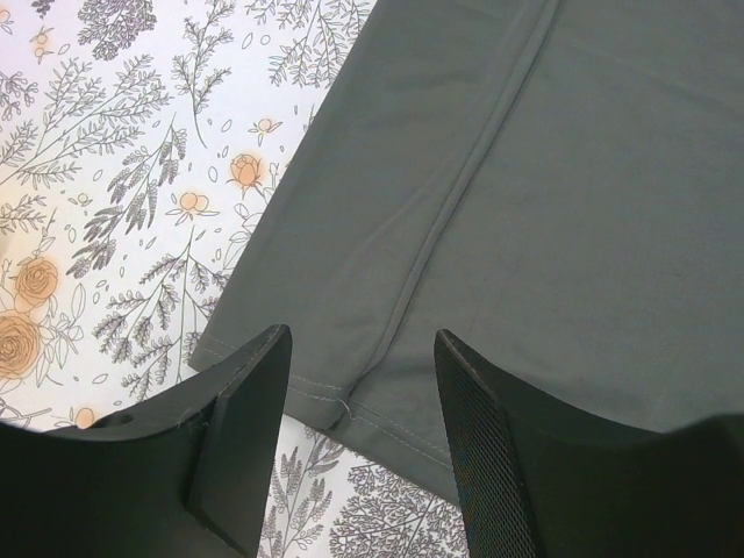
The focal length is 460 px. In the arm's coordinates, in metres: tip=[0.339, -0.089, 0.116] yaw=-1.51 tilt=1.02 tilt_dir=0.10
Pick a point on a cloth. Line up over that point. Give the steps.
Cloth: pixel (515, 173)
Going straight down, the gripper lands at: (374, 342)
Offset right in the image: about 0.079 m
Offset up in the image: about 0.092 m
Image right, in the arm's axes = (cos(yaw), sin(yaw)) = (cos(-1.51), sin(-1.51)) = (0.061, -0.998)
Image up, in the arm's axes = (-sin(yaw), cos(yaw)) = (0.998, 0.061)
Move = offset right * image right + offset up * image up = 0.079 * (0.061, -0.998) + 0.092 * (0.998, 0.061) = (0.097, -0.073) m
New position = tip + move = (0.339, -0.089) + (0.097, -0.073) = (0.436, -0.162) m
Length of the move = sqrt(0.097^2 + (-0.073)^2) = 0.121 m
Lined up before the move (within 0.02 m)? 0.121 >= 0.02, so no
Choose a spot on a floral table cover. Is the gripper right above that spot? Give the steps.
Floral table cover: pixel (156, 119)
Going straight down, the gripper lands at: (374, 342)
Offset right in the image: about -0.133 m
Offset up in the image: about 0.134 m
Image right, in the arm's axes = (cos(yaw), sin(yaw)) = (cos(-1.51), sin(-1.51)) = (0.061, -0.998)
Image up, in the arm's axes = (-sin(yaw), cos(yaw)) = (0.998, 0.061)
Move = offset right * image right + offset up * image up = -0.133 * (0.061, -0.998) + 0.134 * (0.998, 0.061) = (0.126, 0.141) m
New position = tip + move = (0.339, -0.089) + (0.126, 0.141) = (0.465, 0.052) m
Length of the move = sqrt(0.126^2 + 0.141^2) = 0.189 m
Lined up (within 0.02 m)? 0.189 >= 0.02, so no
